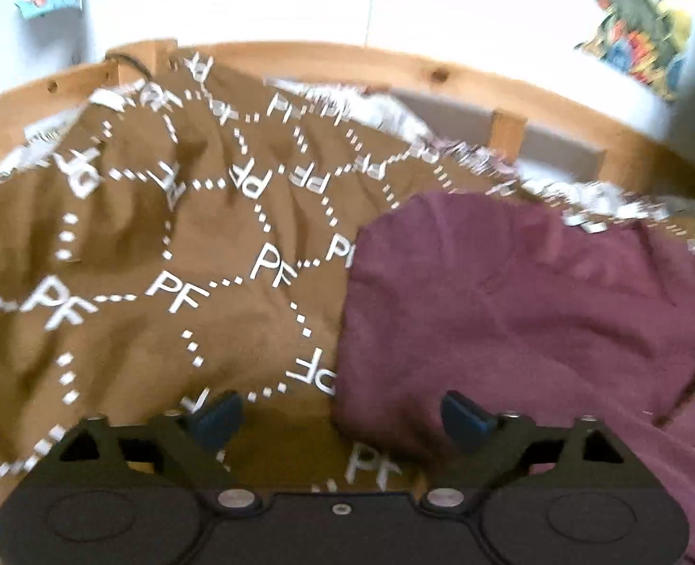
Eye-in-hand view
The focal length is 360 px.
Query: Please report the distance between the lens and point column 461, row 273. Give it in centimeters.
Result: roughly 24.1 centimeters
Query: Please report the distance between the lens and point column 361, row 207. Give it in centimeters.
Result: roughly 30.2 centimeters
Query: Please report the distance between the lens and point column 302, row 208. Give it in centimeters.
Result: roughly 26.9 centimeters
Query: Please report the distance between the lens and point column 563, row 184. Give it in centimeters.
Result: roughly 40.6 centimeters
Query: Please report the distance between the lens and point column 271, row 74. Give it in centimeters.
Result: roughly 40.0 centimeters
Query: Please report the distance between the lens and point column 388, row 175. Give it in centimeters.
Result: roughly 33.2 centimeters
